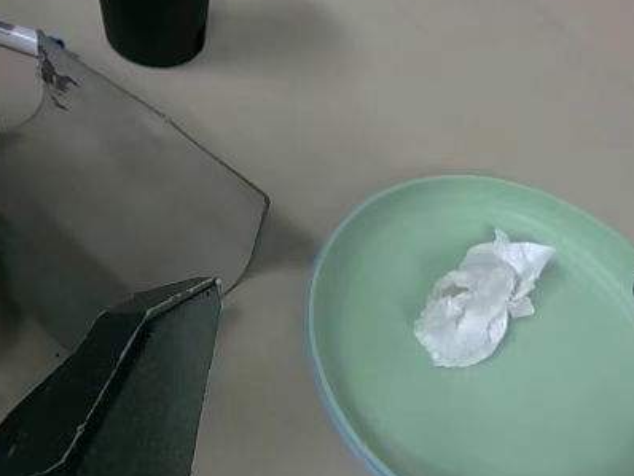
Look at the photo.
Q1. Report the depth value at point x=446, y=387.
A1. Approximately 279 mm

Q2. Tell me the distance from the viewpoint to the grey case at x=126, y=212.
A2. Approximately 312 mm

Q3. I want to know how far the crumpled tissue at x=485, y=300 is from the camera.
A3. Approximately 302 mm

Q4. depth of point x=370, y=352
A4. Approximately 284 mm

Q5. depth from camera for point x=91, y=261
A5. Approximately 288 mm

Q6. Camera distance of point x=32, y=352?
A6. Approximately 269 mm

